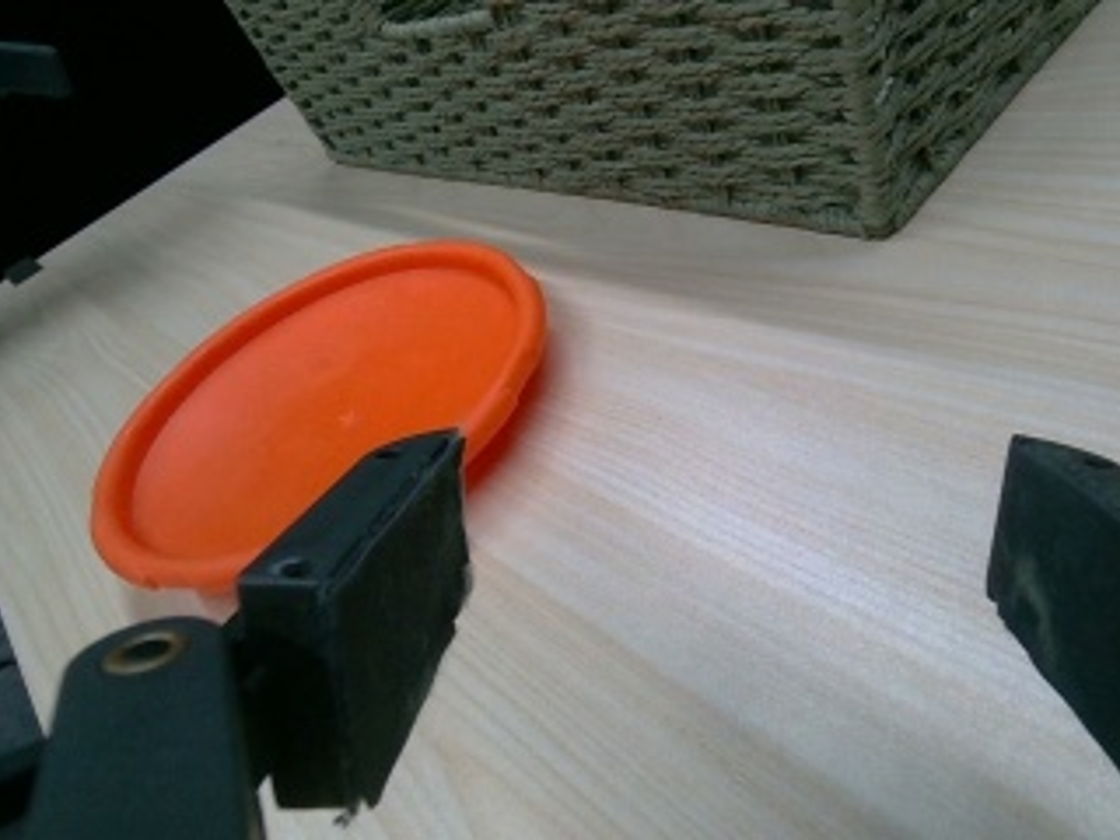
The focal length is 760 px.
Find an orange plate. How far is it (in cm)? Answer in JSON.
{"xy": [383, 355], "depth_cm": 26.3}
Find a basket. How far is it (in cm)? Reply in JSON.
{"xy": [785, 113], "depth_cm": 21.4}
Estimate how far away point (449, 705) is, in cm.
16.8
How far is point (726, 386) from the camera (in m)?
0.205
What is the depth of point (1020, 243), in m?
0.201
